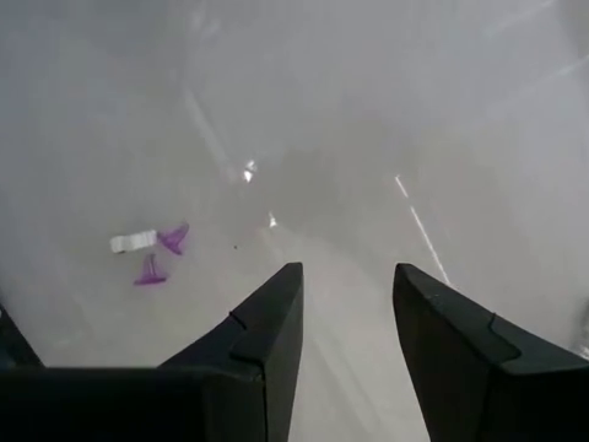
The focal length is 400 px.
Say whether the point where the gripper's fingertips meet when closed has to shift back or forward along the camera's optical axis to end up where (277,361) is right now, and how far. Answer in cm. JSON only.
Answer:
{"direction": "back", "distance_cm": 4.0}

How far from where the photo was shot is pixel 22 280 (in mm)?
313

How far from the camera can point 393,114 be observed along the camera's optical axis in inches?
11.48

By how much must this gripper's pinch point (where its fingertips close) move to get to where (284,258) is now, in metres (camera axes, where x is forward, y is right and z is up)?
(0.198, -0.025, -0.010)

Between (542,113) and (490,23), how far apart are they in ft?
0.254

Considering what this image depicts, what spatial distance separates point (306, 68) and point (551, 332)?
11.17 inches

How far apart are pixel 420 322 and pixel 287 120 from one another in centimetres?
23.1

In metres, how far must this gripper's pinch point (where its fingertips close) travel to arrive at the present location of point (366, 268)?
0.201

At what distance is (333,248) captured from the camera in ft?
0.997

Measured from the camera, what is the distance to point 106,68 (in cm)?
29.4

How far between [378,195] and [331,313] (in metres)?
0.098

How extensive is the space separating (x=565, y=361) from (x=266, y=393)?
46 mm

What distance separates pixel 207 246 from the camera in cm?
30.6

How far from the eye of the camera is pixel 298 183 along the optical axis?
0.982 ft

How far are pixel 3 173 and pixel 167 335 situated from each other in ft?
0.555

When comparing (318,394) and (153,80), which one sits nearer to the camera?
(153,80)

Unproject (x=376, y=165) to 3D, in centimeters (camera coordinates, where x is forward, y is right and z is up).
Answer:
(29.6, 6.1, 4.2)

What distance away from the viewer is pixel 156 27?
0.950 feet

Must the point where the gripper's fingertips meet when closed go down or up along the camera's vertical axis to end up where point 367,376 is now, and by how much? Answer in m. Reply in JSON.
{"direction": "down", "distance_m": 0.105}

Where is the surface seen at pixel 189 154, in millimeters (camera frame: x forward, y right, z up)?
(299, -76, 49)

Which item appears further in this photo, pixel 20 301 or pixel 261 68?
pixel 20 301

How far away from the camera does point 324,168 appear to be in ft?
0.976

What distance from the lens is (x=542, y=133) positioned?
290 mm

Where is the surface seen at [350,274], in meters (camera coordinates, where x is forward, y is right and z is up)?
(0.306, 0.043, -0.041)
